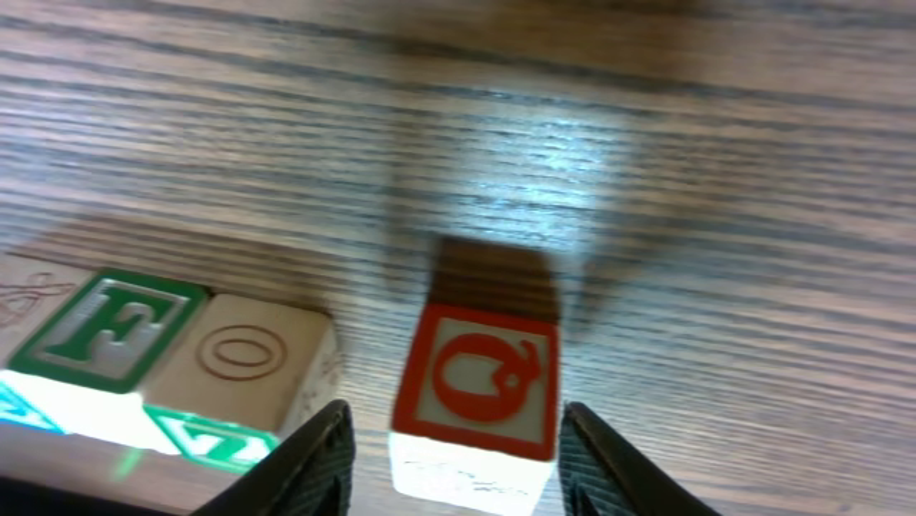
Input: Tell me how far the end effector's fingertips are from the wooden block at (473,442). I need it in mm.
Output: 15
